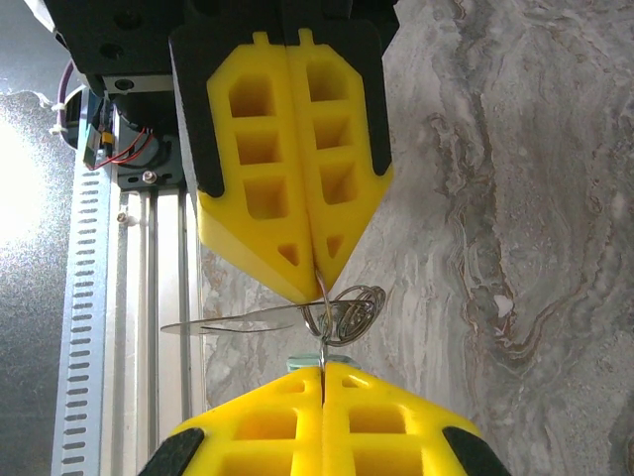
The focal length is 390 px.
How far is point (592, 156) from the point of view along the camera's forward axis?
434 millimetres

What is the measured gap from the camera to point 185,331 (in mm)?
362

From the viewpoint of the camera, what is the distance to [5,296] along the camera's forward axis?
36.9cm

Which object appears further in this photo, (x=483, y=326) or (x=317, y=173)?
(x=483, y=326)

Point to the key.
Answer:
(301, 365)

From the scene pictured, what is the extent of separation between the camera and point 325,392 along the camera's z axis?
0.251 ft

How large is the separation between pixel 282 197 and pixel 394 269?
306mm

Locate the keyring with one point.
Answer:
(348,311)

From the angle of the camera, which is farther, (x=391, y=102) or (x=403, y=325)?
(x=391, y=102)

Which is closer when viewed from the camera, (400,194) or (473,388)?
(473,388)

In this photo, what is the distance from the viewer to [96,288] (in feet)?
1.227

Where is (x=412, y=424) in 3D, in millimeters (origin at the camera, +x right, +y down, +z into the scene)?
(16, 32, 65)

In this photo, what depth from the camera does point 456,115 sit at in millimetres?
447

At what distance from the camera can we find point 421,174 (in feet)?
1.382

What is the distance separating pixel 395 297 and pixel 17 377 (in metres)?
0.355

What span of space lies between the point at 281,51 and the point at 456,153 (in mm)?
380

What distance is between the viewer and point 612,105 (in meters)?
0.457

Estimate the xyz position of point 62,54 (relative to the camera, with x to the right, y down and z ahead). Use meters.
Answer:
(-0.306, -0.221, 0.459)

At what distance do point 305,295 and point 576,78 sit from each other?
1.745ft
